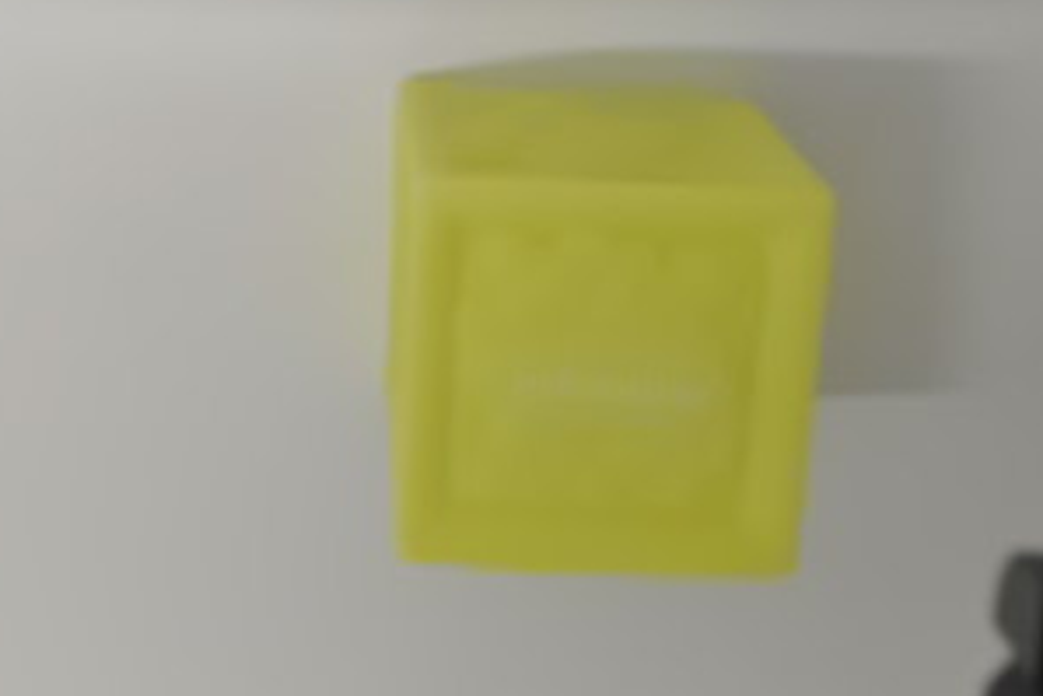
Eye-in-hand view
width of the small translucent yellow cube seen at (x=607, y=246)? ~5.6 cm
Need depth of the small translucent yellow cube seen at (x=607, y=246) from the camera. ~22.7 cm
